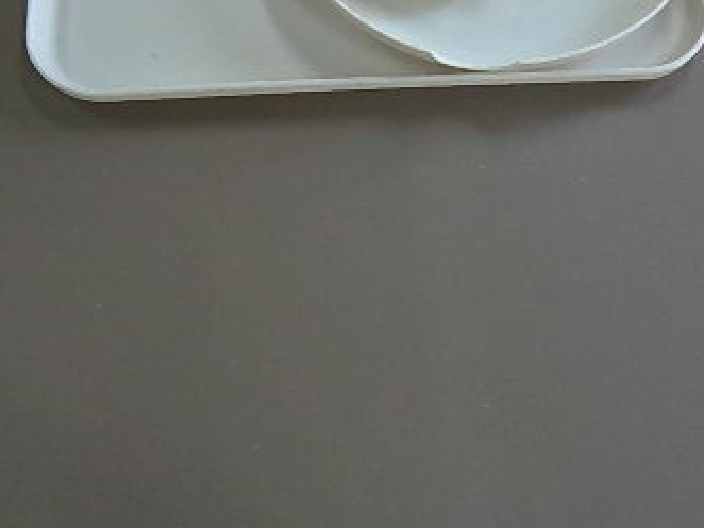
The camera is separated from the spot at pixel column 700, row 165 by forty-three centimetres.
The estimated depth of the spot at pixel column 292, row 173 from the camera is forty-three centimetres.
Measured from the camera, the spot at pixel column 290, row 407 is thirty-nine centimetres away.
The spot at pixel column 320, row 475 sits thirty-eight centimetres from the camera.
The direct distance between the spot at pixel column 320, row 475 and the spot at pixel column 209, row 350 works out to seven centimetres.
The spot at pixel column 183, row 371 is at a depth of forty centimetres.
From the lens, the spot at pixel column 664, row 350 is about forty centimetres away.
The scene depth at the spot at pixel column 209, row 350 is forty centimetres.
